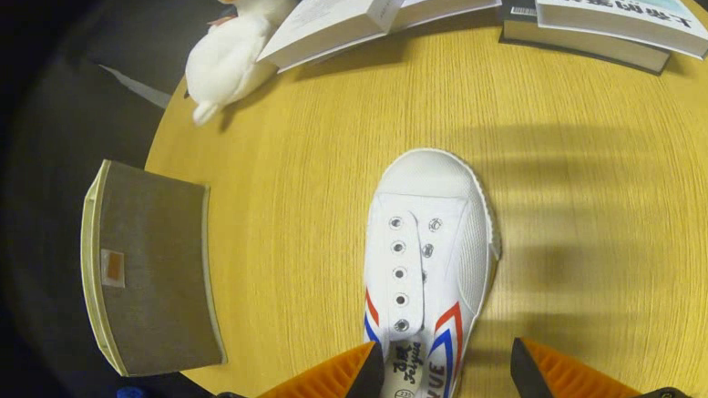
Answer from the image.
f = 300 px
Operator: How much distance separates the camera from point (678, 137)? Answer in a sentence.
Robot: The camera's distance to point (678, 137) comes out to 0.13m.
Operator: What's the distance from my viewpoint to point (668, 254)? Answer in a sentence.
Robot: Looking through the camera, point (668, 254) is about 0.12m away.
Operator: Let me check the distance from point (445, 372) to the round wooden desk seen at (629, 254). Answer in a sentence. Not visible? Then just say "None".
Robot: distance from point (445, 372) to the round wooden desk seen at (629, 254) is roughly 0.16m
